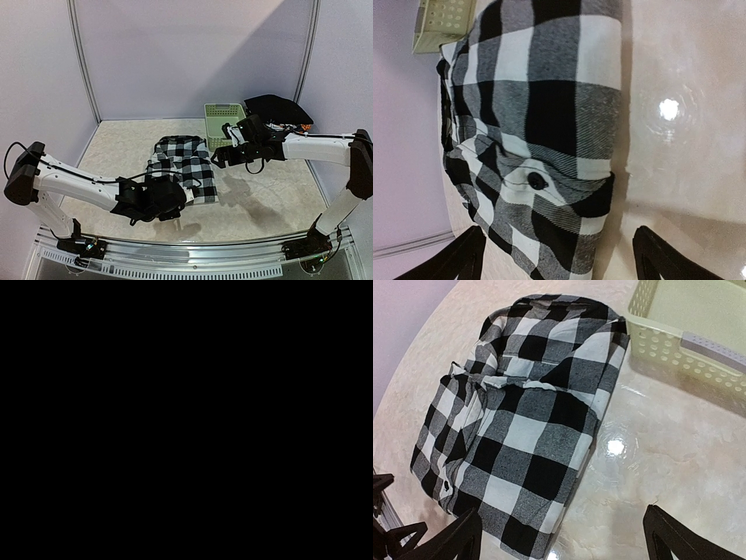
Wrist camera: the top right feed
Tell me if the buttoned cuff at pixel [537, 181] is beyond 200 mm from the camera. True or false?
False.
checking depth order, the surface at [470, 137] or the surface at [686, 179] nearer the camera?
surface at [686, 179]
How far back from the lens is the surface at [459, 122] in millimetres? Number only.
223
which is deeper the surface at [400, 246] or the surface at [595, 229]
surface at [400, 246]
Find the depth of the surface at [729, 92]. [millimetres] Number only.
70
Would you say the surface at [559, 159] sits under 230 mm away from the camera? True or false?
True.
